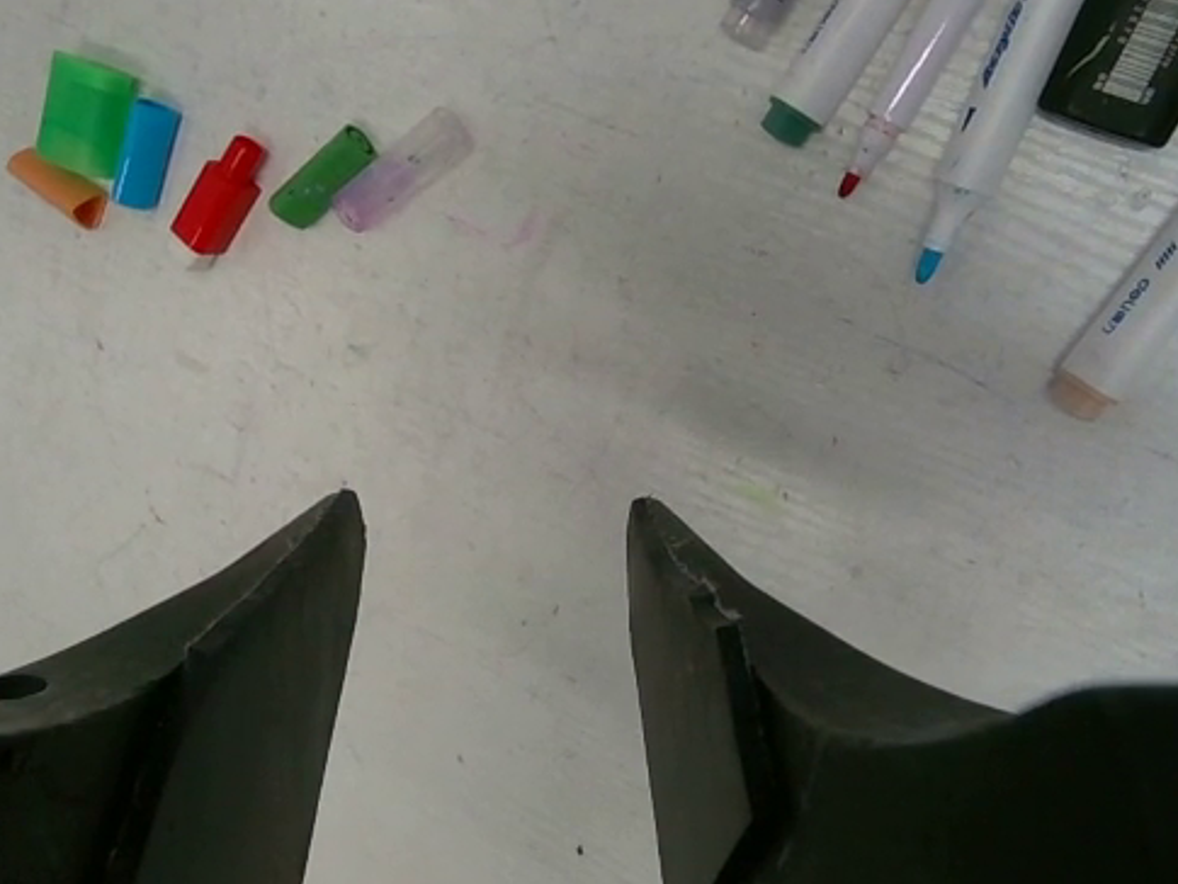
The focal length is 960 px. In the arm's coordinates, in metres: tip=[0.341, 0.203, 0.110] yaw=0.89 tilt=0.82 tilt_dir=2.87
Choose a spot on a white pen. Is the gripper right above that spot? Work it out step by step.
White pen: pixel (982, 120)
Spot straight below the gripper: (657, 428)
Offset right in the image ≈ 0.068 m
Offset up in the image ≈ 0.069 m
Image right, in the arm's axes = (cos(yaw), sin(yaw)) = (cos(0.89), sin(0.89)) = (0.629, 0.777)
Image up, in the arm's axes = (-sin(yaw), cos(yaw)) = (-0.777, 0.629)
Move = offset right × image right + offset up × image up = 0.068 × (0.629, 0.777) + 0.069 × (-0.777, 0.629) = (-0.011, 0.096) m
Goal = tip + move = (0.341, 0.203) + (-0.011, 0.096) = (0.330, 0.299) m
Length of the move = √((-0.011)² + 0.096²) = 0.097 m
Lined up (within 0.02 m)? 0.097 ≥ 0.02, so no
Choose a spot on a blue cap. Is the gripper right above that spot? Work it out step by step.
Blue cap: pixel (151, 125)
Spot straight below the gripper: (657, 428)
Offset right in the image ≈ -0.146 m
Offset up in the image ≈ 0.077 m
Image right, in the arm's axes = (cos(yaw), sin(yaw)) = (cos(0.89), sin(0.89)) = (0.629, 0.777)
Image up, in the arm's axes = (-sin(yaw), cos(yaw)) = (-0.777, 0.629)
Move = offset right × image right + offset up × image up = -0.146 × (0.629, 0.777) + 0.077 × (-0.777, 0.629) = (-0.152, -0.065) m
Goal = tip + move = (0.341, 0.203) + (-0.152, -0.065) = (0.189, 0.138) m
Length of the move = √((-0.152)² + (-0.065)²) = 0.165 m
Lined up (within 0.02 m)? 0.165 ≥ 0.02, so no
